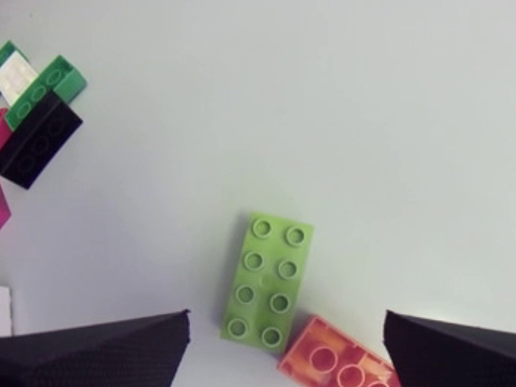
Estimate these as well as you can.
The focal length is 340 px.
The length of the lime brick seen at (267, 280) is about 6.2cm.
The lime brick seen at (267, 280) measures 3.1cm across.
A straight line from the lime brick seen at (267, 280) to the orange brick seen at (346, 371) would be 5.6cm long.
